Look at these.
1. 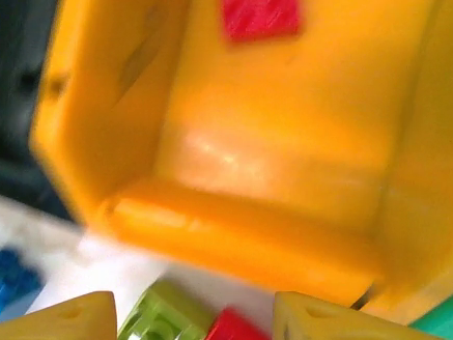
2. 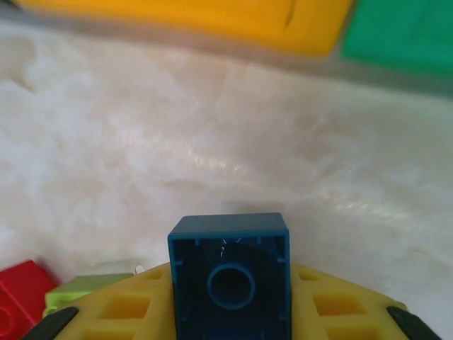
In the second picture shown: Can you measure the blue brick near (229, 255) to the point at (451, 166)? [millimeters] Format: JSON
{"value_mm": 98}
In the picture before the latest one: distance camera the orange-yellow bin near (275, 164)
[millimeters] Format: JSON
{"value_mm": 179}
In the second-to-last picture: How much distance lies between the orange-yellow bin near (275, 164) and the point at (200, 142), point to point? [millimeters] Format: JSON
{"value_mm": 35}
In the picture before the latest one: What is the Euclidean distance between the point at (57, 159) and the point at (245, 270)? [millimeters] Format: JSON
{"value_mm": 76}
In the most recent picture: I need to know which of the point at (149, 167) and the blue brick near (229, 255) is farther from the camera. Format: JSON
{"value": "point at (149, 167)"}
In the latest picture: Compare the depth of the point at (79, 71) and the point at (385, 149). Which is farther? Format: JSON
{"value": "point at (79, 71)"}
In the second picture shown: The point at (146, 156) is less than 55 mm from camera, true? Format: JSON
{"value": false}
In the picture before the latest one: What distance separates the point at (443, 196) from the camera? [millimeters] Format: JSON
{"value_mm": 111}
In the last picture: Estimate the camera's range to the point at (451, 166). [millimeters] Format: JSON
{"value_mm": 110}
